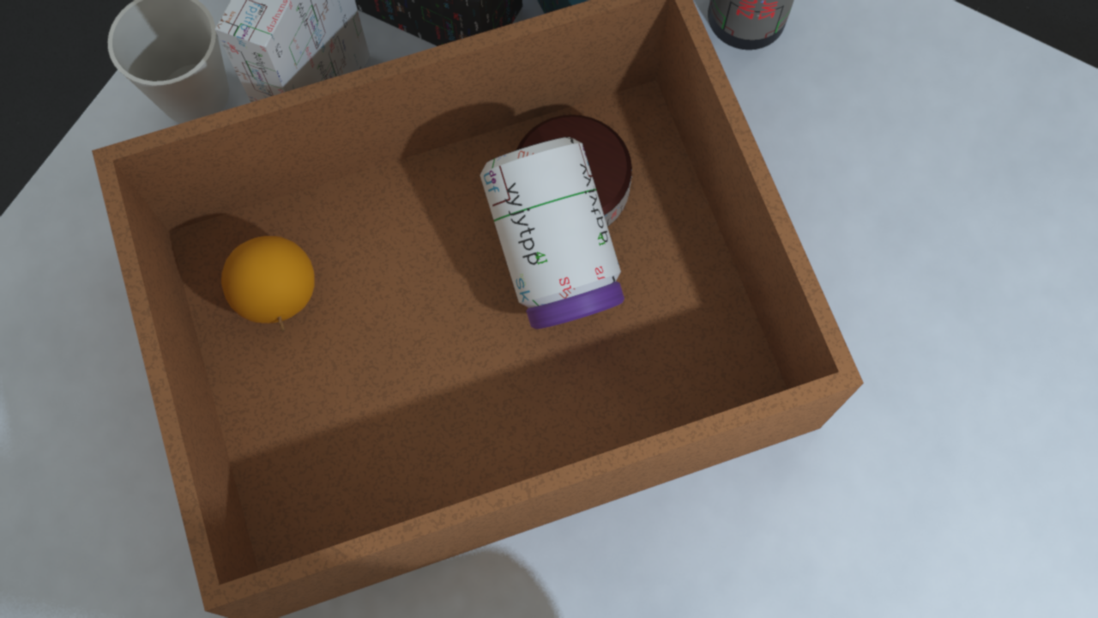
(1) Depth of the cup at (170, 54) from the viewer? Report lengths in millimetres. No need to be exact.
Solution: 882 mm
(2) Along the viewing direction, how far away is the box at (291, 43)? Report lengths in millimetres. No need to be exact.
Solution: 756 mm
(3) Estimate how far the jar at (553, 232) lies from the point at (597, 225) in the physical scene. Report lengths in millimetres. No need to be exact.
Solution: 32 mm
